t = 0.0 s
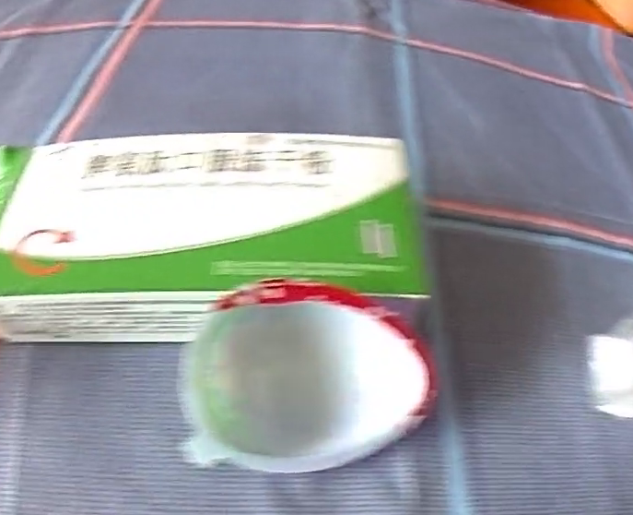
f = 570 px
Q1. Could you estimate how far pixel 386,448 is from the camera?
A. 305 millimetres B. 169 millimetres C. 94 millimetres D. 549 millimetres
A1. B.

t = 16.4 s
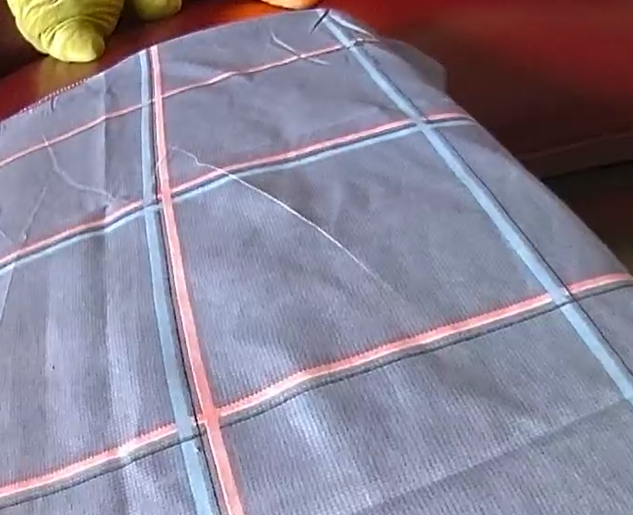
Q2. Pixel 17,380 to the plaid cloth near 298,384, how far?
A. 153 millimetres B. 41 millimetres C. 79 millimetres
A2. A.

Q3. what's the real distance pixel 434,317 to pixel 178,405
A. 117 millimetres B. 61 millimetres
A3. A.

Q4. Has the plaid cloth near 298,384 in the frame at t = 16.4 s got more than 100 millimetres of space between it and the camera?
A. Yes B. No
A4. A.

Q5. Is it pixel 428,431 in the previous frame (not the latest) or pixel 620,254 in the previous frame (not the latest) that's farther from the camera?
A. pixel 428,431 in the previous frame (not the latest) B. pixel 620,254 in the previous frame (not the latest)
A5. B.

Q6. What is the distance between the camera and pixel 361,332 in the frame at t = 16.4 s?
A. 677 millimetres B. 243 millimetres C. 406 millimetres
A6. B.

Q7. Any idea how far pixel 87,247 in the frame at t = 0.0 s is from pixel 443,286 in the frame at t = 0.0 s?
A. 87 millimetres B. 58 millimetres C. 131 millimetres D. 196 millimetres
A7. C.

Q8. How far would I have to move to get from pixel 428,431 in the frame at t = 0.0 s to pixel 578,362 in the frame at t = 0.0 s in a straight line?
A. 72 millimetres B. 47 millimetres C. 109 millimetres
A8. A.

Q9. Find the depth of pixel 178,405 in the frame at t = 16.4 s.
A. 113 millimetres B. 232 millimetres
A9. B.

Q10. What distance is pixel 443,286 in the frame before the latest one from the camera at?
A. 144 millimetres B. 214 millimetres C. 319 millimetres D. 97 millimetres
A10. B.

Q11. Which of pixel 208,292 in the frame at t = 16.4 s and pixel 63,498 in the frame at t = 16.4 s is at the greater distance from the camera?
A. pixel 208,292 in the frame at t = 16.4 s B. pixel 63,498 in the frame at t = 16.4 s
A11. A.

